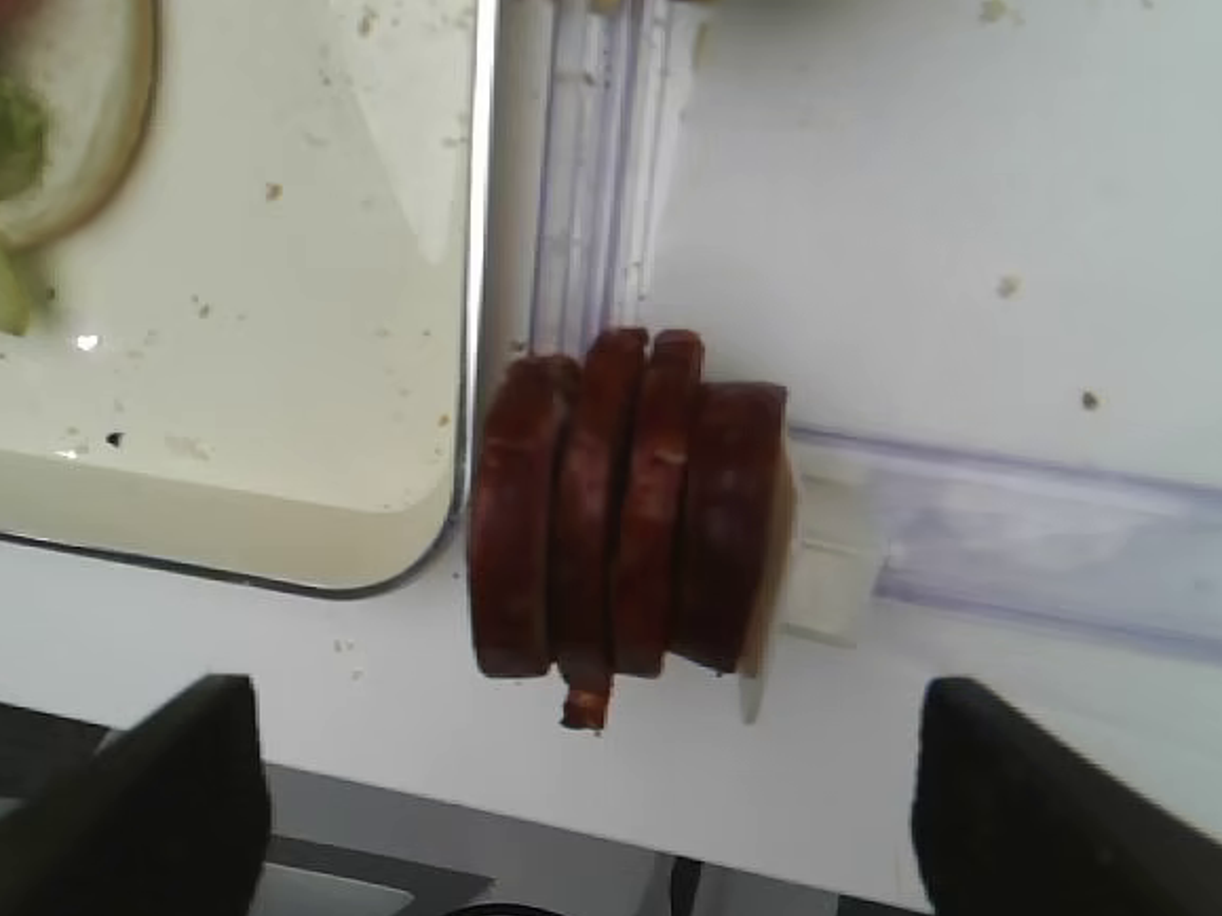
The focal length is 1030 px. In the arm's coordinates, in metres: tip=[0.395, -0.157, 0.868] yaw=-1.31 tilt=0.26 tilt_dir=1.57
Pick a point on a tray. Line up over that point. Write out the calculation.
Tray: pixel (233, 399)
Where the gripper would land: (653, 614)
Error right in the image ≈ -0.105 m
Error up in the image ≈ 0.013 m
Image right, in the arm's axes = (cos(yaw), sin(yaw)) = (cos(-1.31), sin(-1.31)) = (0.258, -0.966)
Image up, in the arm's axes = (-sin(yaw), cos(yaw)) = (0.966, 0.258)
Move = error right * image right + error up * image up = -0.105 * (0.258, -0.966) + 0.013 * (0.966, 0.258) = (-0.015, 0.105) m
Goal = tip + move = (0.395, -0.157) + (-0.015, 0.105) = (0.380, -0.052) m
Length of the move = sqrt((-0.015)^2 + 0.105^2) = 0.106 m
Lined up before the move (within 0.02 m)? 0.106 >= 0.02, so no
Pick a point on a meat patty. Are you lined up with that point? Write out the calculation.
Meat patty: pixel (651, 516)
Where the gripper would land: (653, 614)
Error right in the image ≈ -0.001 m
Error up in the image ≈ 0.016 m
Image right, in the arm's axes = (cos(yaw), sin(yaw)) = (cos(-1.31), sin(-1.31)) = (0.258, -0.966)
Image up, in the arm's axes = (-sin(yaw), cos(yaw)) = (0.966, 0.258)
Move = error right * image right + error up * image up = -0.001 * (0.258, -0.966) + 0.016 * (0.966, 0.258) = (0.015, 0.005) m
Goal = tip + move = (0.395, -0.157) + (0.015, 0.005) = (0.410, -0.152) m
Length of the move = sqrt(0.015^2 + 0.005^2) = 0.016 m
Lined up (within 0.02 m)? 0.016 < 0.02, so yes
